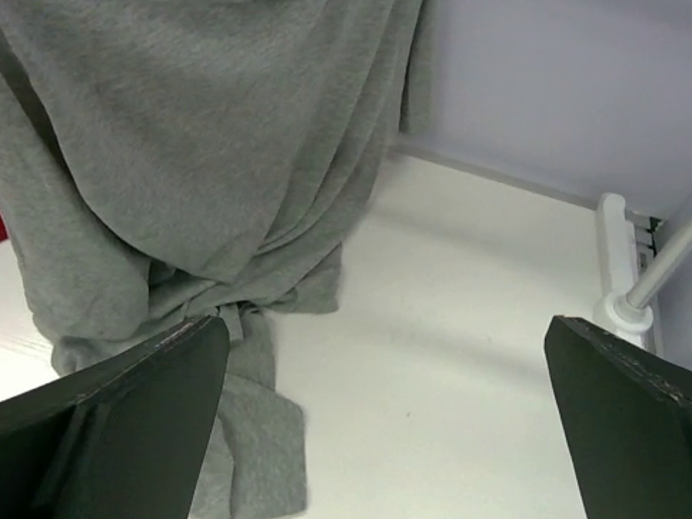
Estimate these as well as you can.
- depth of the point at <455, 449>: 50.9 cm
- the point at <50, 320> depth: 43.7 cm
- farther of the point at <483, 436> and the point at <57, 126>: the point at <483, 436>
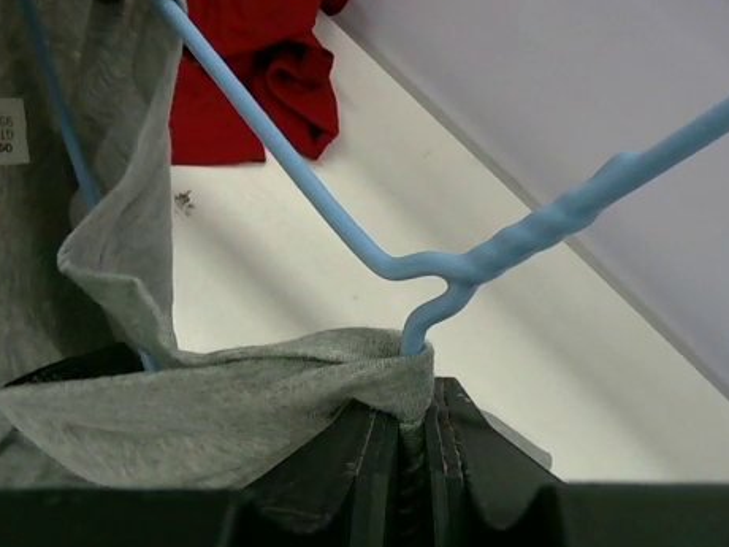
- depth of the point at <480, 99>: 59.8 cm
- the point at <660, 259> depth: 57.7 cm
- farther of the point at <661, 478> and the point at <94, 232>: the point at <661, 478>
